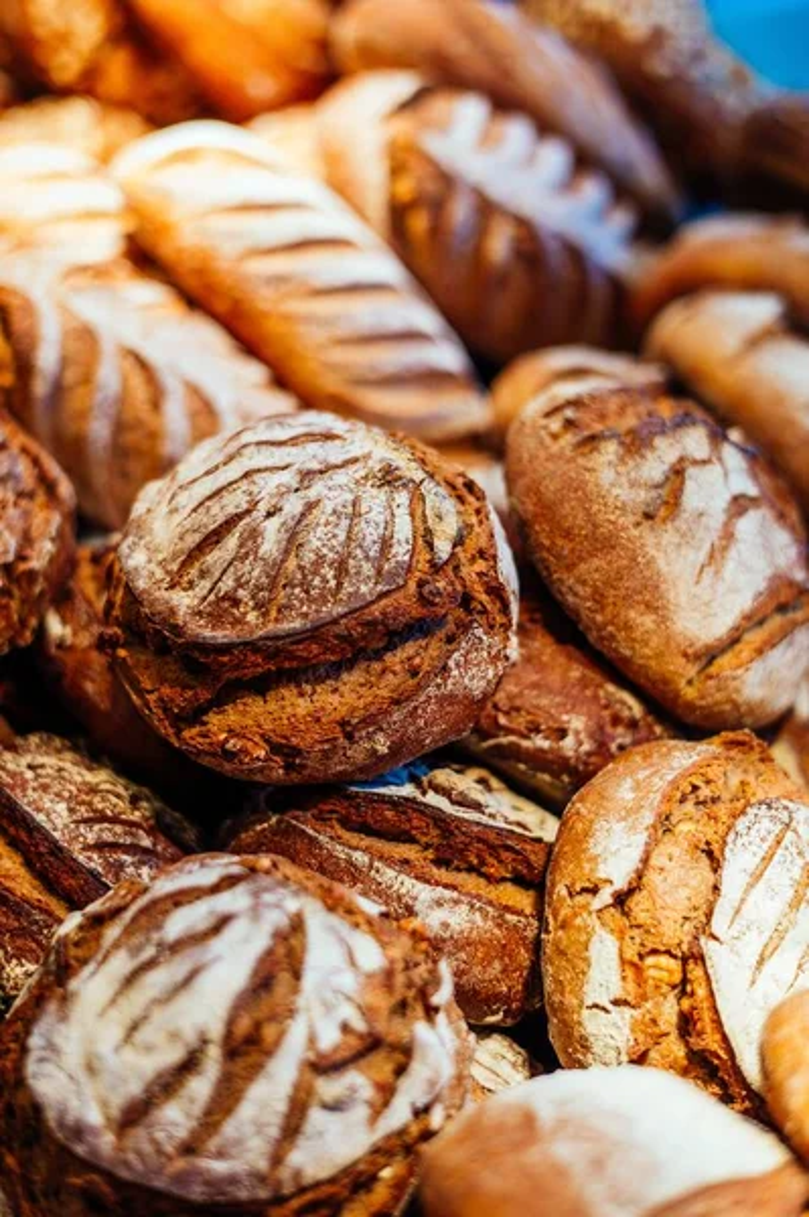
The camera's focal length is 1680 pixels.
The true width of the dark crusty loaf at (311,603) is 20.4 centimeters.
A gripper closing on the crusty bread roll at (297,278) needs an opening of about 10.7 centimeters.
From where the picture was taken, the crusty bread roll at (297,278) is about 106.4 centimeters away.
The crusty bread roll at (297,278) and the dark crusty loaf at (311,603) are 31.6 centimeters apart.
